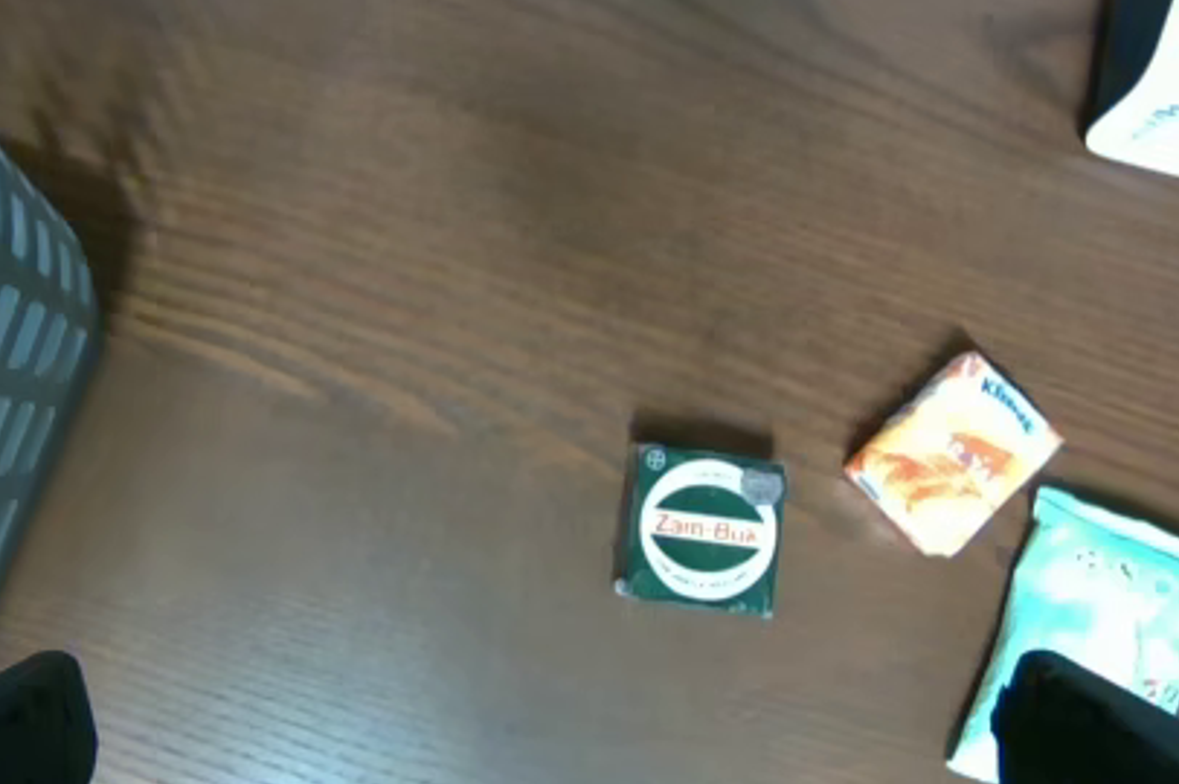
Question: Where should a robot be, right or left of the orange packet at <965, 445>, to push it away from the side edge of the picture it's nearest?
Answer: Right.

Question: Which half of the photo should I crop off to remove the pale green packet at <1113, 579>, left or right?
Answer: Right.

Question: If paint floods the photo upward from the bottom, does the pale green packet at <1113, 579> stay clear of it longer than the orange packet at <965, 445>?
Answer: No.

